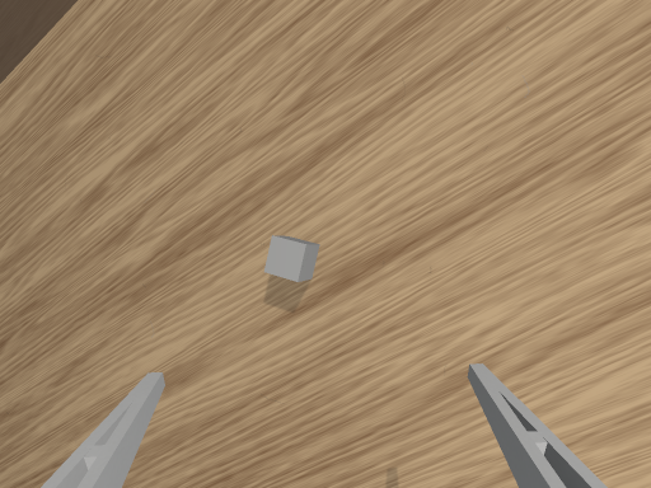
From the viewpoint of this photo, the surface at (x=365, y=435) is 7.6 inches away.
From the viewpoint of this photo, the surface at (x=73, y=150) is 10.2 inches away.
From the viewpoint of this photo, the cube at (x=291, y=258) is 7.4 inches away.
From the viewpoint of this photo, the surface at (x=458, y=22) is 7.1 inches away.
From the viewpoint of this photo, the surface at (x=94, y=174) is 10.0 inches away.
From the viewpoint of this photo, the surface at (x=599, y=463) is 6.4 inches away.
